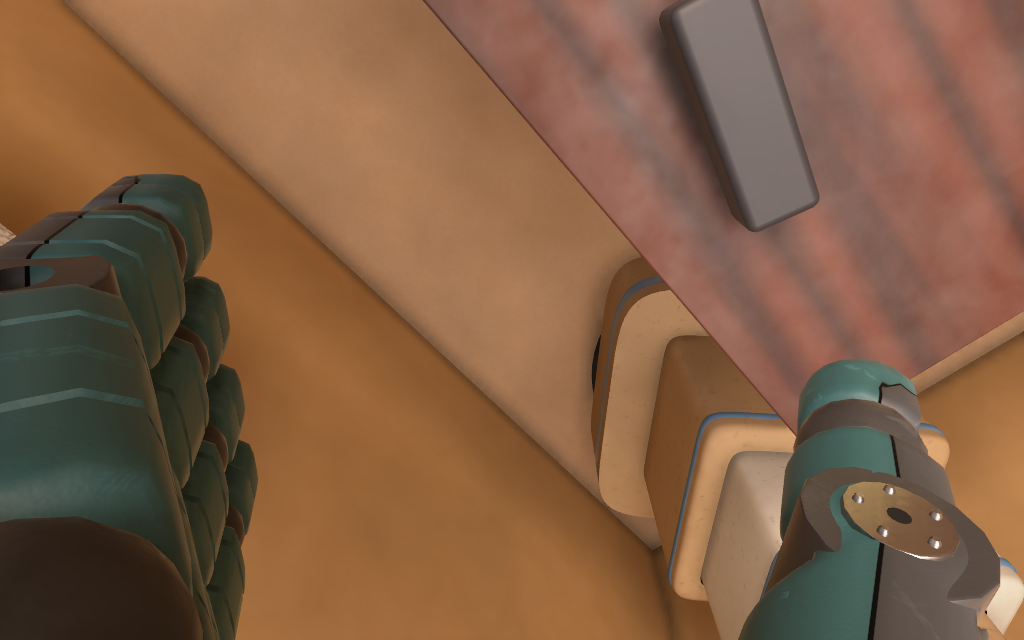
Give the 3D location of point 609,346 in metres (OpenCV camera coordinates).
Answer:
(0.183, 0.050, 1.112)

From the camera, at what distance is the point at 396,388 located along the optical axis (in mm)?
1059

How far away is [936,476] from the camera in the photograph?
12.3cm

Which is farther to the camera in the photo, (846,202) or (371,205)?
(371,205)

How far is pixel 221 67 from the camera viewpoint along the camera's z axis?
1051 mm

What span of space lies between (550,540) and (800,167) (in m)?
0.972

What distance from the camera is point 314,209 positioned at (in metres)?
1.156

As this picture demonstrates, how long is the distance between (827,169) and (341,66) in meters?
0.917

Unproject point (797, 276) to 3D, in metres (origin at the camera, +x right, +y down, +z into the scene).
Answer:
(0.186, -0.028, 0.386)

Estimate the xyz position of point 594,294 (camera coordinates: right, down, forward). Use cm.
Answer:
(16.9, -5.2, 121.6)

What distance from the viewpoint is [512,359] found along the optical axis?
1.286 m

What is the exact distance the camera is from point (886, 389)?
15.2cm

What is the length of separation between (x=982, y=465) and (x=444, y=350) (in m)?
1.051

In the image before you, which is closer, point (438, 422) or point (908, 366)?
point (908, 366)

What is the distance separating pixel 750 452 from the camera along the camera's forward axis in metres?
0.796

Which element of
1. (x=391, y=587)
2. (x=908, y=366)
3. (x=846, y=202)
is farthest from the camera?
(x=391, y=587)

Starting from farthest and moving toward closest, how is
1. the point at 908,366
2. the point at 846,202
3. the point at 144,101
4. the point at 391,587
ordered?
the point at 144,101, the point at 391,587, the point at 908,366, the point at 846,202

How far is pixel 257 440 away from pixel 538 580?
1.812 feet

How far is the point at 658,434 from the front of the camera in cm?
105.2

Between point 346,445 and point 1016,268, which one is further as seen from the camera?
point 346,445

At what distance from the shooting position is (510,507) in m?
1.105

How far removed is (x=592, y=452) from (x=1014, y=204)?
1100 millimetres

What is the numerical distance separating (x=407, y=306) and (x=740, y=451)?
0.718 metres
